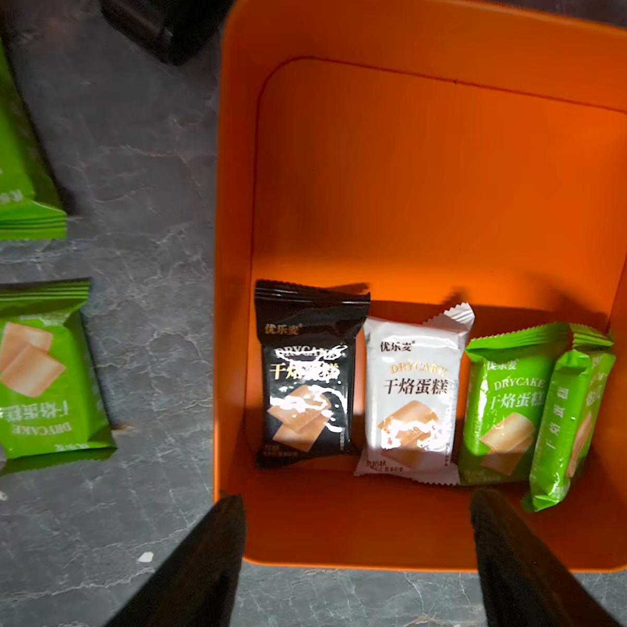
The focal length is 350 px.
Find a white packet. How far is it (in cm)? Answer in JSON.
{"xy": [413, 353], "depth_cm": 16.6}
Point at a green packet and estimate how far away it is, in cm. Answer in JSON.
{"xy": [584, 367], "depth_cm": 15.2}
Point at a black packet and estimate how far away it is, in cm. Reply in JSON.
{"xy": [309, 321], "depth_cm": 16.0}
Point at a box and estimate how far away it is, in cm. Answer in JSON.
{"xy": [546, 166], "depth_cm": 16.6}
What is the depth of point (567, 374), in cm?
15.5
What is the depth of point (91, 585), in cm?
19.9
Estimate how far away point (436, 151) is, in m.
0.161
